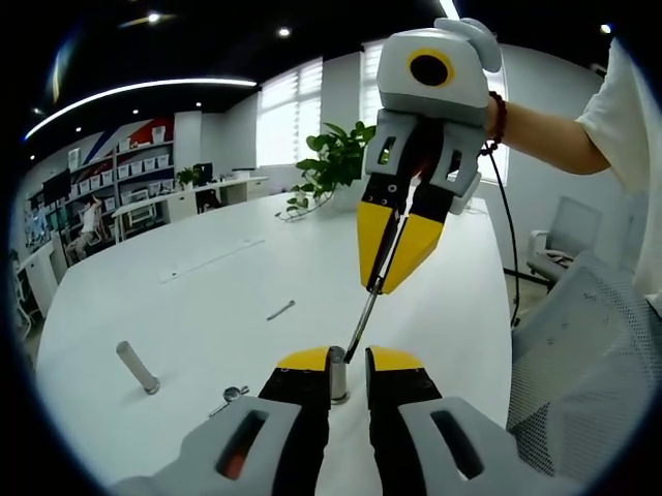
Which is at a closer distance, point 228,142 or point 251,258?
point 251,258

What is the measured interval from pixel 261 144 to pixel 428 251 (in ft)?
14.53

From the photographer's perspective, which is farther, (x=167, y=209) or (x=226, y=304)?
(x=167, y=209)

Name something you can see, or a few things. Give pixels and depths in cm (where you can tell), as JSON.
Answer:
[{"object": "spare cotter pin", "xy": [280, 311], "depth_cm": 29.1}, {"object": "metal pin", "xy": [336, 377]}]

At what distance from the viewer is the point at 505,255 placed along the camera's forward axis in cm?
186.4

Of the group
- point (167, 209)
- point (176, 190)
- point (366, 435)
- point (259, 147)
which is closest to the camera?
point (366, 435)

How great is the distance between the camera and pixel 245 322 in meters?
0.26

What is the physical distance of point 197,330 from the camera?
23.4 cm

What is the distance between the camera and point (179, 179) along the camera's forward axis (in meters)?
2.40

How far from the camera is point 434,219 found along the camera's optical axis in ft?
0.36

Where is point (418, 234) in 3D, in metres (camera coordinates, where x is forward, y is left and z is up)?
(0.110, -0.038, 0.009)

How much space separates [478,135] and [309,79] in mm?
3697

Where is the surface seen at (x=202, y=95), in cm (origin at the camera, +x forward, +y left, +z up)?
(316.8, 326.0, 354.6)

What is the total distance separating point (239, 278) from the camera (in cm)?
36.7

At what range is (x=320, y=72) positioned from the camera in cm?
247.8

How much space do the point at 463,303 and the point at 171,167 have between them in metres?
5.36

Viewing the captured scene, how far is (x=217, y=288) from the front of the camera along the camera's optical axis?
331 millimetres

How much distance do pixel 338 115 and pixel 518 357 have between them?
3035 mm
